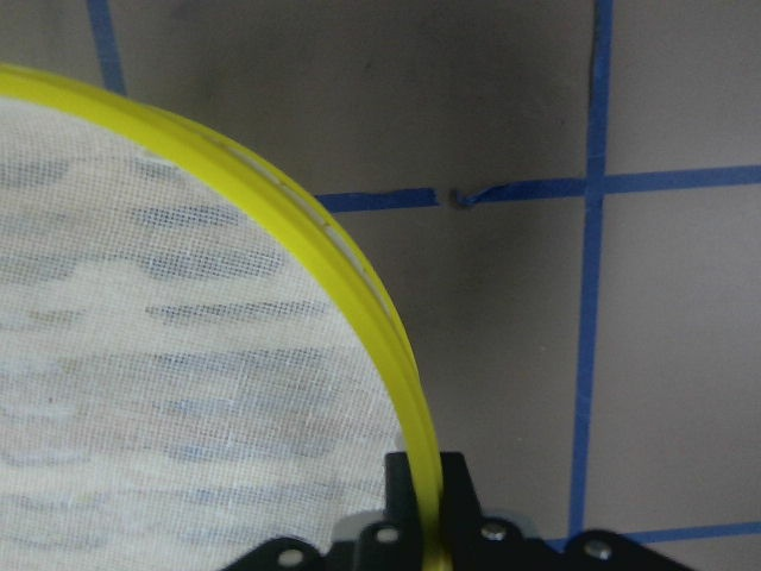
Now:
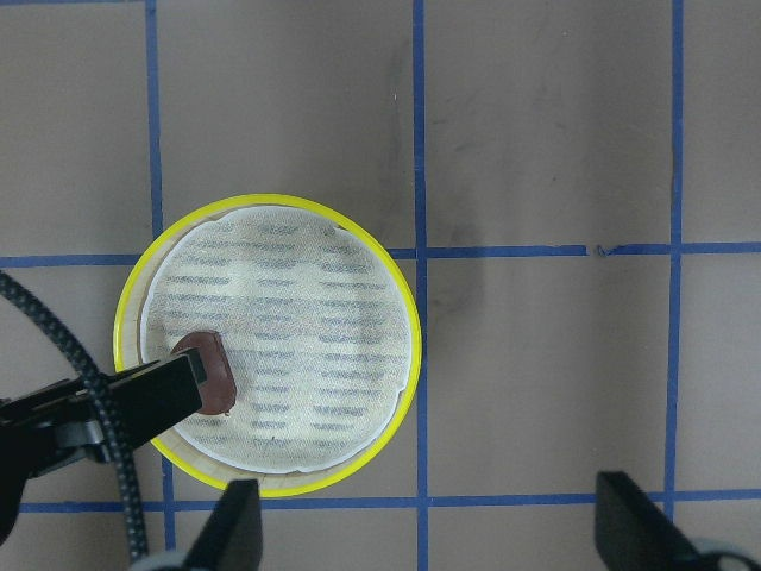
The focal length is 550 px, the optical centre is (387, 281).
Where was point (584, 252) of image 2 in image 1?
[430, 200]
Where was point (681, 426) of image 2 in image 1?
[593, 457]
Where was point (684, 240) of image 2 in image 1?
[609, 171]
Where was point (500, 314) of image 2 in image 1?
hidden
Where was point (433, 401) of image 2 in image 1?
hidden
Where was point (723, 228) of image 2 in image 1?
[681, 146]
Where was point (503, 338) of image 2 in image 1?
hidden
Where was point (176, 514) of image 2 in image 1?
out of view
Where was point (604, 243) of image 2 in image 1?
[467, 184]
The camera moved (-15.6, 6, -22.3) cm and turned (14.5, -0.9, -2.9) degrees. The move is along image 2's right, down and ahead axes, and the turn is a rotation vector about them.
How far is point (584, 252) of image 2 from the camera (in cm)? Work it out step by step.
In image 1: (430, 200)
Lens distortion: small
With the camera's turn undone = (430, 200) rotated by (-14.5, 0.9, 2.9) degrees = (439, 342)
Shift in x = 439 − 584 = -145 px
Pixels from centre = 439 − 387 = 52 px
Depth = (focal length × move right − pixels from centre × move ahead) ÷ shift = (550 × (-15.6) − 52 × (-22.3)) ÷ (-145) = (-8580 − (-1159.6)) ÷ (-145) = -7420.4 ÷ (-145) = 51.2 cm
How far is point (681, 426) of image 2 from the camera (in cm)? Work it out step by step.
In image 1: (593, 457)
Lens distortion: small
With the camera's turn undone = (593, 457) rotated by (-14.5, 0.9, 2.9) degrees = (616, 642)
Shift in y = 642 − 426 = 216 px
Pixels from centre = 642 − 281 = 361 px
Depth = (focal length × move down − pixels from centre × move ahead) ÷ shift = (550 × 6 − 361 × (-22.3)) ÷ 216 = (3300 − (-8050.3)) ÷ 216 = 11350.3 ÷ 216 = 52.5 cm
